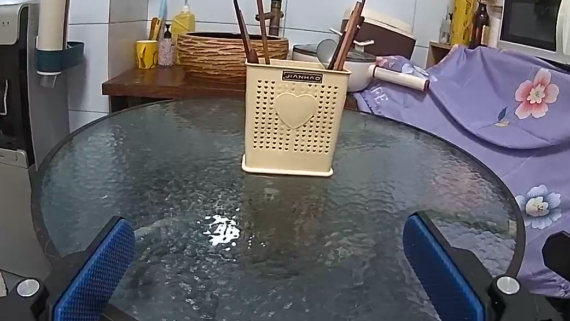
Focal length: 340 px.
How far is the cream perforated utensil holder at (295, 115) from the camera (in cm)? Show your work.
Physical size ≈ 12.9 cm
Edges: (246, 115), (340, 120)
Size in pixels = √((340 − 246)² + (120 − 115)²) = 94 px
Distance = focal length × physical size / size in pixels = 340 × 12.9 / 94 = 46.7 cm
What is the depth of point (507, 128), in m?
0.778
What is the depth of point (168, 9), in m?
1.329
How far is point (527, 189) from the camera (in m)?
0.632
